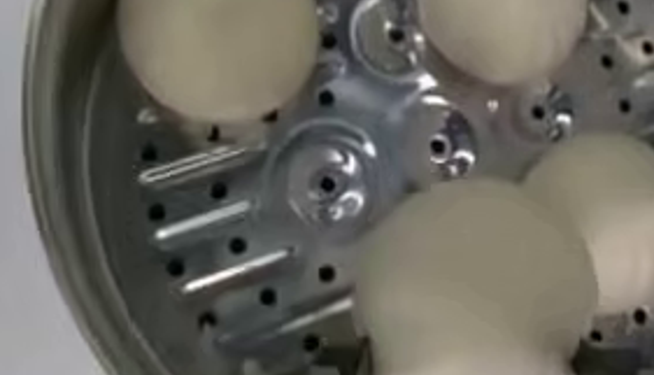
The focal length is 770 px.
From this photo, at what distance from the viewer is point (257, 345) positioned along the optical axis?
1.011ft

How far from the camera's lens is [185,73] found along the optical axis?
0.964ft

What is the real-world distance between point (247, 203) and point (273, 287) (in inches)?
1.37

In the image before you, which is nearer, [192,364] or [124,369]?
[124,369]

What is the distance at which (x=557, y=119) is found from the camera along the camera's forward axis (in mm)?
345

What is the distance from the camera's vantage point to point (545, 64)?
0.332m

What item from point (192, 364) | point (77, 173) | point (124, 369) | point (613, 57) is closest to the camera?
point (124, 369)

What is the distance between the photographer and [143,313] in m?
0.290

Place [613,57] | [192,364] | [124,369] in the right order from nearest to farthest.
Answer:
[124,369], [192,364], [613,57]

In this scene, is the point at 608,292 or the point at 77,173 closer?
the point at 77,173

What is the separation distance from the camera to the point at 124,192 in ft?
0.999

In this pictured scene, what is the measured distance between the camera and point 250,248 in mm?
314

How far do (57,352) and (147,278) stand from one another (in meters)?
0.171

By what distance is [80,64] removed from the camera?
27.4 cm

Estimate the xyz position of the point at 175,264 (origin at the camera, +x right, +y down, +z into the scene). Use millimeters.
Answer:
(-57, 30, 311)

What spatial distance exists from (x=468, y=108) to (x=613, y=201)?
76 mm

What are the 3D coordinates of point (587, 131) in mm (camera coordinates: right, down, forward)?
(121, -26, 345)

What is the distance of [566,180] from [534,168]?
21mm

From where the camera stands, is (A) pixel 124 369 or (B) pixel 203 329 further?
(B) pixel 203 329

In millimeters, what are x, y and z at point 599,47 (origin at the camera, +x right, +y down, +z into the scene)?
(130, -67, 354)

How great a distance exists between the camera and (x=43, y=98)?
24.6 cm

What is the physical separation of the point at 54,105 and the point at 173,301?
0.292ft

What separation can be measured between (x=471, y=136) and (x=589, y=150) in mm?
52
